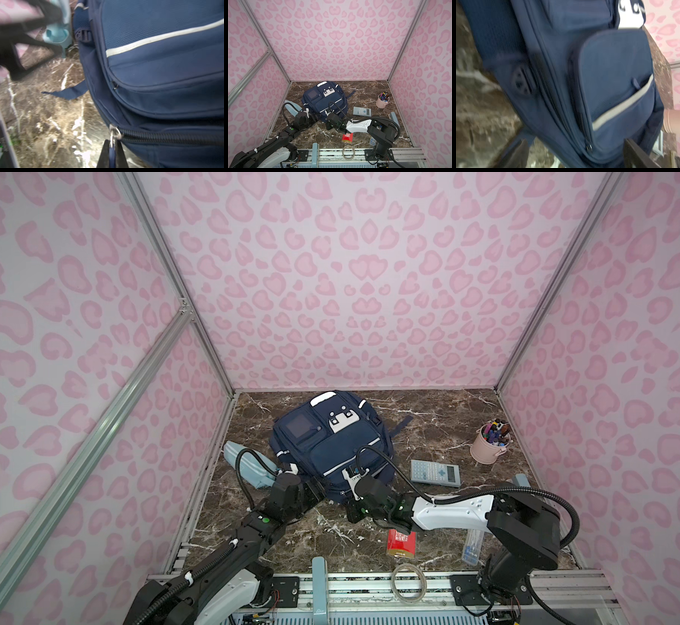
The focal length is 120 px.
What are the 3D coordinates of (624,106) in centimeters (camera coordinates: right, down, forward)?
(9.2, 3.4, 19.8)

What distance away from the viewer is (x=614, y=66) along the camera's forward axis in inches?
7.60

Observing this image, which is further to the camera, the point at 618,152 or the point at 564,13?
the point at 618,152

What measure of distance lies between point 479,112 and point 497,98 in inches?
0.82

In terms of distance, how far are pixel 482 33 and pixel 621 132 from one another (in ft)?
0.714

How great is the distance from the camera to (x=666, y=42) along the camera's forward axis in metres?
0.605

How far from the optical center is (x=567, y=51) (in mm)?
149

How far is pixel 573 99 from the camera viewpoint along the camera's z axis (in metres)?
0.147

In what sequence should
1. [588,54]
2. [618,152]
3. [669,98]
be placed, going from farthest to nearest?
[669,98] > [618,152] > [588,54]

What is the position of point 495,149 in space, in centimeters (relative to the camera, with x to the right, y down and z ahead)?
(-8.3, 7.0, 15.1)

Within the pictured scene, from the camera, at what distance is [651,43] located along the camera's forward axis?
1.777ft

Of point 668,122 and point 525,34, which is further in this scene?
point 668,122

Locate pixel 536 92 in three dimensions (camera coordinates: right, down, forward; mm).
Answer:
(-35, 9, 143)

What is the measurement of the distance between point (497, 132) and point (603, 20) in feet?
0.676

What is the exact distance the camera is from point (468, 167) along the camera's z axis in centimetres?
13.7

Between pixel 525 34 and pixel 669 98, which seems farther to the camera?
pixel 669 98

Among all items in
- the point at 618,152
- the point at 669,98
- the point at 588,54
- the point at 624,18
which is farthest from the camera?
the point at 669,98

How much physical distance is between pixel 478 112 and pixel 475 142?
0.096ft

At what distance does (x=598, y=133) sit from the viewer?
0.533 ft

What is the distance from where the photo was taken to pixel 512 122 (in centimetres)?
16.4

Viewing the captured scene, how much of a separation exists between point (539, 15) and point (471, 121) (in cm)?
12.8

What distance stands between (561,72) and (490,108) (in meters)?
0.092

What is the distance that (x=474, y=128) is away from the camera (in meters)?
0.141
